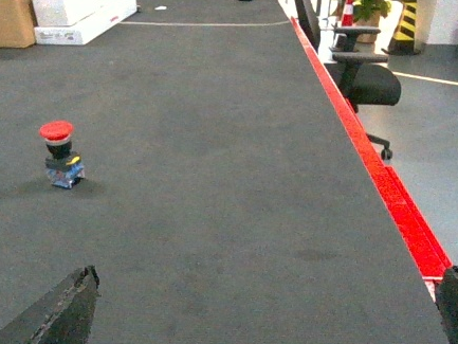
Operator: How far is the red edge strip near <428, 255> beyond where the jaws currently end, along the gripper axis? A rough figure will do. Don't use digits.
Robot: Twenty-seven centimetres
Operator: How far across, left or right, is the red edge strip near <428, 255> from the jaws? A rough figure will do. Don't use digits.
Robot: Twenty centimetres to the right
